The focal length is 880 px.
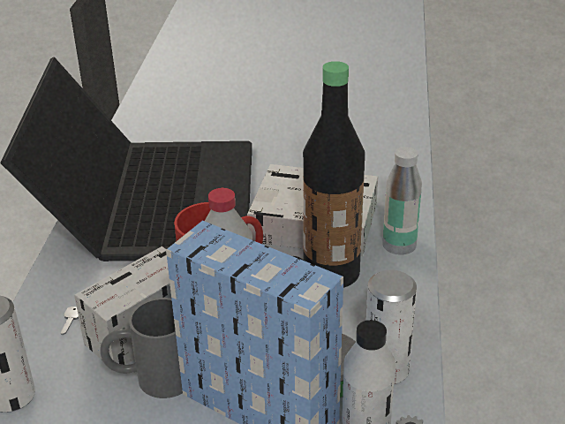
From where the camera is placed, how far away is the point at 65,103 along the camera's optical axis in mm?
1320

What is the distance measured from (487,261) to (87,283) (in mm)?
1410

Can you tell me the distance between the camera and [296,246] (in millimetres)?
1227

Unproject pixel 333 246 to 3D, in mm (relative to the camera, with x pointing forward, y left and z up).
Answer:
(1115, -64, -44)

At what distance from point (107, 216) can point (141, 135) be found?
0.259 meters

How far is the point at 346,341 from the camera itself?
3.364 feet

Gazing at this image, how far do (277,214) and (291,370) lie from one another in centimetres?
37.6

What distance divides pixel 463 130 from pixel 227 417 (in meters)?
2.084

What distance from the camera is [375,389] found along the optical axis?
2.915ft

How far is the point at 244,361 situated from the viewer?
0.908m

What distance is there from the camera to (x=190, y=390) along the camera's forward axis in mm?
996

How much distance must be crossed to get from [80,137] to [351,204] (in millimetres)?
457

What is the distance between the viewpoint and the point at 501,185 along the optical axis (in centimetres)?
262.7

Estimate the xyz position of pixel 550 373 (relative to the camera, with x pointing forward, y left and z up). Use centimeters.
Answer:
(199.8, -60.8, -36.6)

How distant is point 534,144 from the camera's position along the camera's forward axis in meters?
2.814

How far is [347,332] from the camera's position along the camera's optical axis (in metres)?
1.088

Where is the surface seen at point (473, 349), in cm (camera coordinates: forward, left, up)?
(206.5, -44.8, -32.2)

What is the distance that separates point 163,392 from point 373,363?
0.262 meters
